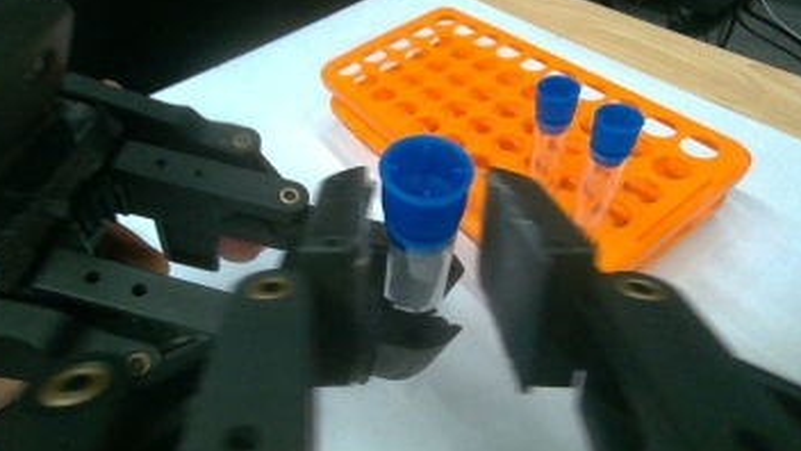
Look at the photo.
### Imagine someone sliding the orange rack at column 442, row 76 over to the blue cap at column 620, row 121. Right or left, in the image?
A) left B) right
B

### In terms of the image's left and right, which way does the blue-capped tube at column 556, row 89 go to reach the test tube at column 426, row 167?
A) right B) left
B

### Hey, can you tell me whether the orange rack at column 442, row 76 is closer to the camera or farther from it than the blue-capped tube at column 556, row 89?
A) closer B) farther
B

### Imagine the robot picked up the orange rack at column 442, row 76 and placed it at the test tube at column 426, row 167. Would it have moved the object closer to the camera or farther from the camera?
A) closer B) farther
A

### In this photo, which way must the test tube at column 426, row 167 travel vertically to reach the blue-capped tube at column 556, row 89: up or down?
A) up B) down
A

